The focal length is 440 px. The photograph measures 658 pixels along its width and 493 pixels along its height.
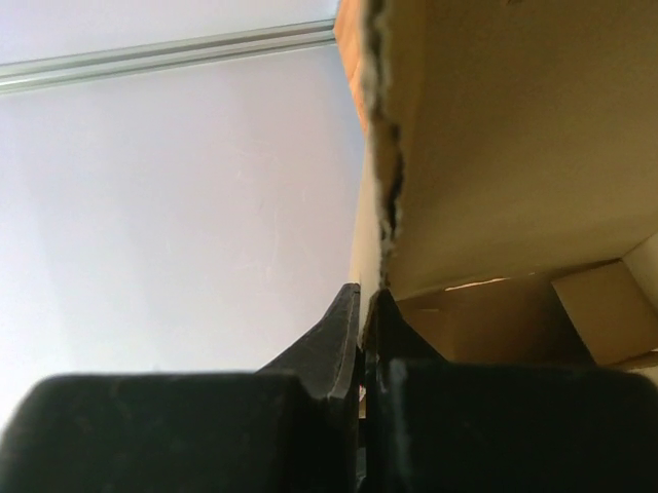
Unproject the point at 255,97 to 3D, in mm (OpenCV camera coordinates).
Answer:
(-125, -258, 769)

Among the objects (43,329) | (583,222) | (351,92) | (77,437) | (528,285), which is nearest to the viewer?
(77,437)

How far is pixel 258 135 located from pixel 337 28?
221 mm

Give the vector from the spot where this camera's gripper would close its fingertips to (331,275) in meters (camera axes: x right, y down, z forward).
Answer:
(0.000, 0.033, 0.609)

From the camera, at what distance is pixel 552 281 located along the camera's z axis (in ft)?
0.876

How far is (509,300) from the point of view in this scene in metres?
0.261

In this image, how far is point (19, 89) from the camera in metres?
0.719

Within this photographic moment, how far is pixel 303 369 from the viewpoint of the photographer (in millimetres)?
80

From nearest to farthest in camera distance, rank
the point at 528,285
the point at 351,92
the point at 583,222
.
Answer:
the point at 583,222 < the point at 528,285 < the point at 351,92

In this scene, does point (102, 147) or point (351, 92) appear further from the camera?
point (351, 92)

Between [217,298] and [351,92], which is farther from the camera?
[351,92]

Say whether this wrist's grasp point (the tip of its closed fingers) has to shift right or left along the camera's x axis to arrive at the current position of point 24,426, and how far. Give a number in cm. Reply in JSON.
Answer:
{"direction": "left", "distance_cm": 2.8}

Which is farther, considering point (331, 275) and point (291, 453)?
point (331, 275)

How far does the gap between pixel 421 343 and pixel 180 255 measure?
2.256 ft

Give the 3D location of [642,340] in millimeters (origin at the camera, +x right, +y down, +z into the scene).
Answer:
(194, 58, 256)

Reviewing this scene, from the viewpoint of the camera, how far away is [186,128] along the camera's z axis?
75.0cm

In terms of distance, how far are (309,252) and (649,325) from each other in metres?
0.551

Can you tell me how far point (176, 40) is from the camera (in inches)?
28.68

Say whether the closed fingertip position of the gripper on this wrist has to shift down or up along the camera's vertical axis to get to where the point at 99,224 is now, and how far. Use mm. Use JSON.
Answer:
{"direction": "up", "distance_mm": 52}

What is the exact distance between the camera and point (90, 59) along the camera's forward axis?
0.717 m

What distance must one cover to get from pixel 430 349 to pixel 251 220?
2.235ft

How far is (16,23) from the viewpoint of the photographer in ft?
2.043

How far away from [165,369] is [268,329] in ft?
0.557

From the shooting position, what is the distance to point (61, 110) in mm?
728

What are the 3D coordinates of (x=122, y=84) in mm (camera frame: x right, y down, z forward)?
(-335, -265, 743)

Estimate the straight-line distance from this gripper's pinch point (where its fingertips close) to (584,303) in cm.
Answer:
19.4

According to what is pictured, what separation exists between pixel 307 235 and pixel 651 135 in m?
0.625
